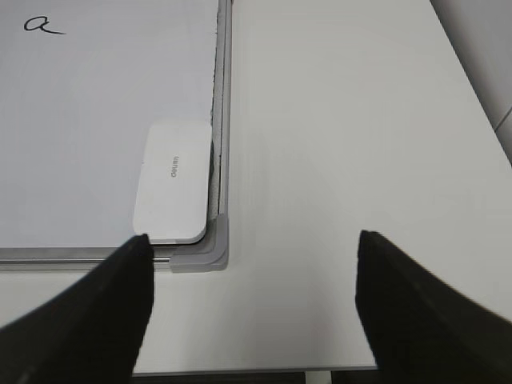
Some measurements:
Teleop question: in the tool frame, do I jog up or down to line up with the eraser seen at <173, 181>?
Down
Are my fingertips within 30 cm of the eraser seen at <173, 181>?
Yes
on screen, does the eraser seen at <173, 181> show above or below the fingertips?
Above
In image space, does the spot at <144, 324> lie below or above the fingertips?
Below
